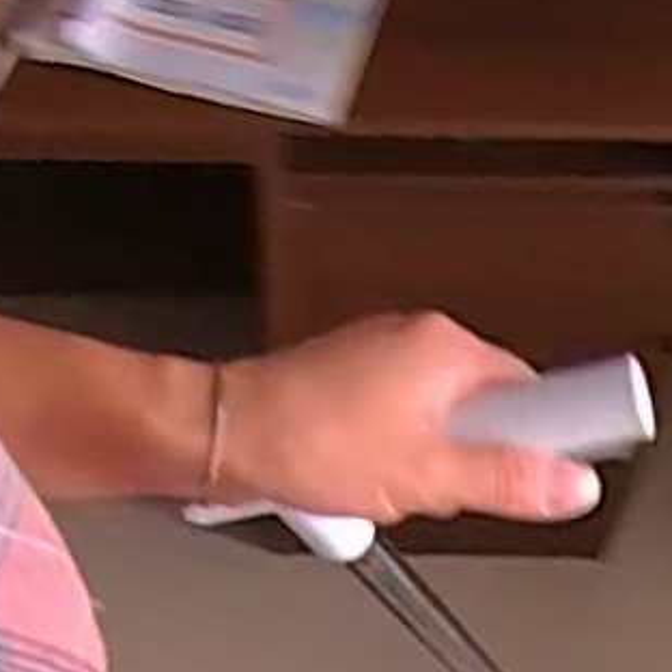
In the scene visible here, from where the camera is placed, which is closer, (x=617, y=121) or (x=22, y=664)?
(x=22, y=664)

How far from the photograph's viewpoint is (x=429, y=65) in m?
0.849

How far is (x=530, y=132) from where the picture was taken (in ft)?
2.697

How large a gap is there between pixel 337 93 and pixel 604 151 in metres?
0.215

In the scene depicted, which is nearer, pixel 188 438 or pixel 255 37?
pixel 188 438

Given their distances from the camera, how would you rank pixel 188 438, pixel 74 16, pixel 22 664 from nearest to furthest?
pixel 22 664 < pixel 188 438 < pixel 74 16

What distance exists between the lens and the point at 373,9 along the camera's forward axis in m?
0.847

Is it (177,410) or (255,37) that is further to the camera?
(255,37)

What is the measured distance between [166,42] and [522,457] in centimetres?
46.5

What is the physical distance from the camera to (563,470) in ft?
1.365

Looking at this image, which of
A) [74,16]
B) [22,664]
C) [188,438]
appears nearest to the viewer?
[22,664]

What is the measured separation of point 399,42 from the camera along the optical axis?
0.868 m

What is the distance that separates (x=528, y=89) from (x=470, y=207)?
16.1cm

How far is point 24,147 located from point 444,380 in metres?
0.491

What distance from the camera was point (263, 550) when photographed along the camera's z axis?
4.549 feet

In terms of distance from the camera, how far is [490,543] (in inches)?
56.17

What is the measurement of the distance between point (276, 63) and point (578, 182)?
252mm

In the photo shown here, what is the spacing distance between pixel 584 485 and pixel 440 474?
4.6cm

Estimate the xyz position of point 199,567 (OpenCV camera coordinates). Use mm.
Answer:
(-129, 219, 1351)

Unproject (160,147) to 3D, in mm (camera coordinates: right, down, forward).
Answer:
(-104, -112, 848)

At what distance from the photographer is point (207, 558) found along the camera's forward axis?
1363 millimetres

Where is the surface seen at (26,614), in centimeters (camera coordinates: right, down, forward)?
(-6.4, 5.8, 29.8)

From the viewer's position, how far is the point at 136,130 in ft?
2.724
